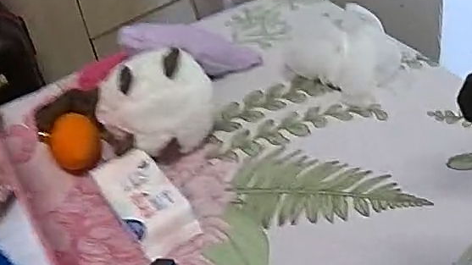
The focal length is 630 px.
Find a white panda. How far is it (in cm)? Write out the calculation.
Location: (155, 102)
Edge pixels: (120, 64), (201, 144)
Size in pixels = sqrt((201 - 120)^2 + (144 - 64)^2) = 114 px
Real size: about 8.1 cm
Distance = focal length * real size / size in pixels = 630 * 8.1 / 114 = 44.8 cm
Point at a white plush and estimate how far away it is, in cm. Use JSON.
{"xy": [343, 48], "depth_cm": 48.8}
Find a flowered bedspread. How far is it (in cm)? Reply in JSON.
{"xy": [337, 195], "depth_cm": 42.0}
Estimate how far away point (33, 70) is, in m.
0.949
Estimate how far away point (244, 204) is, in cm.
41.9
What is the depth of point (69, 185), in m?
0.441
